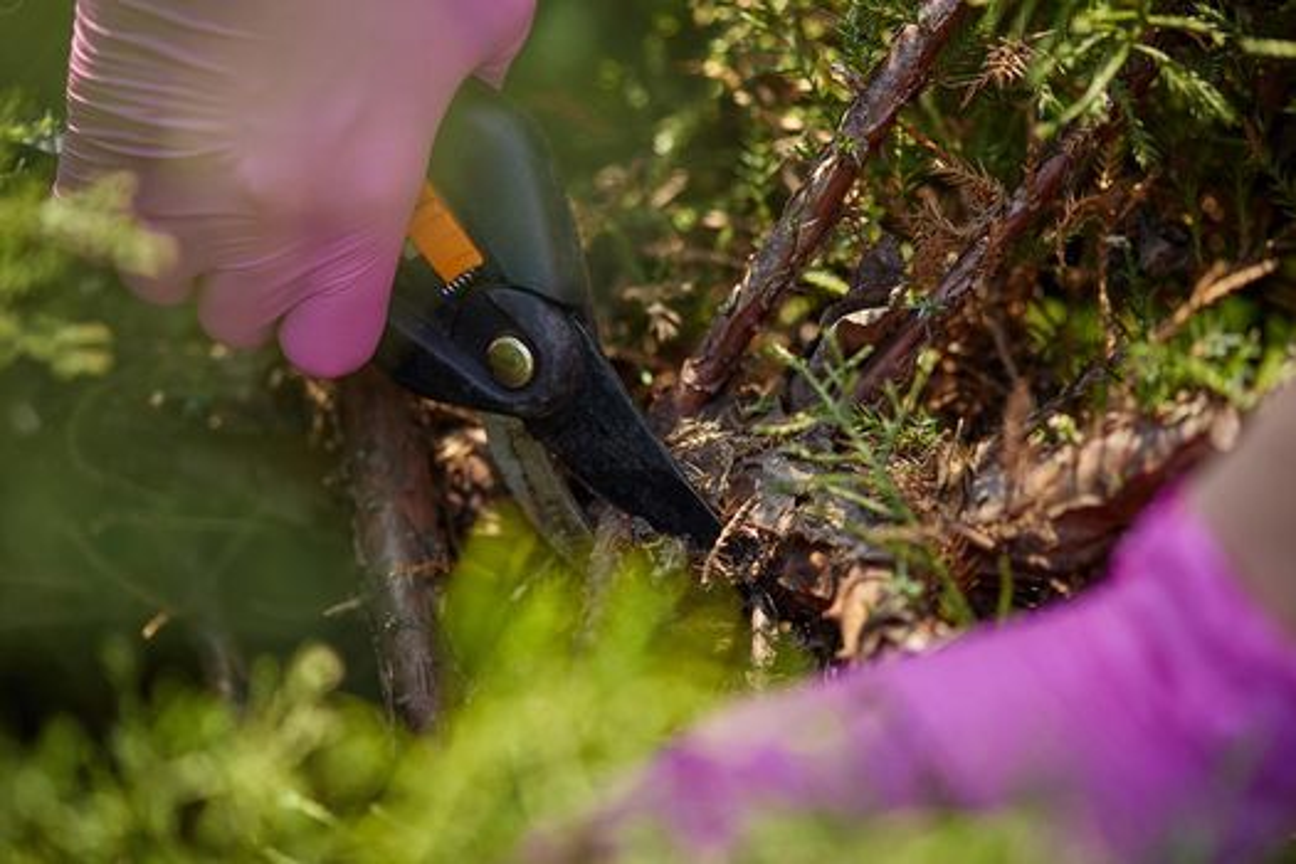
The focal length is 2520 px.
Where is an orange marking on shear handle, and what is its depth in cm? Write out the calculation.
Position in the image: (443, 238)
Edge pixels: (420, 196), (465, 275)
Size in the image = √((465 − 420)² + (275 − 196)²) = 91 px
Actual size ≈ 2.1 cm
Depth = focal length × actual size / size in the image = 2520 × 2.1 / 91 = 58.2 cm
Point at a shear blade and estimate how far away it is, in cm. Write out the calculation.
Position in the image: (623, 455)
Edge pixels: (573, 324), (704, 546)
Size in the image = √((704 − 573)² + (546 − 324)²) = 258 px
Actual size ≈ 6.1 cm
Depth = focal length × actual size / size in the image = 2520 × 6.1 / 258 = 59.6 cm
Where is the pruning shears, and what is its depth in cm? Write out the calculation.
Position in the image: (522, 332)
Edge pixels: (443, 124), (694, 544)
Size in the image = √((694 − 443)² + (544 − 124)²) = 489 px
Actual size ≈ 11.5 cm
Depth = focal length × actual size / size in the image = 2520 × 11.5 / 489 = 59.3 cm
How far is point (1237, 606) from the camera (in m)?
0.443
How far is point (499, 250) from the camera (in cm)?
59.3
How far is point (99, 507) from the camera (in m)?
0.683
